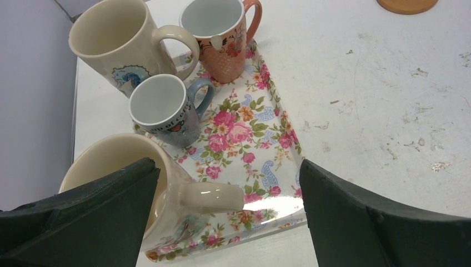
Which of the salmon-pink cup seen at column 211, row 18 or the light blue cup seen at column 153, row 101 survives longer if the picture is cropped upward from its bottom?
the salmon-pink cup
To lose sight of the light blue cup seen at column 153, row 101 as quickly as possible by panning, which way should the camera go, right or left?
right
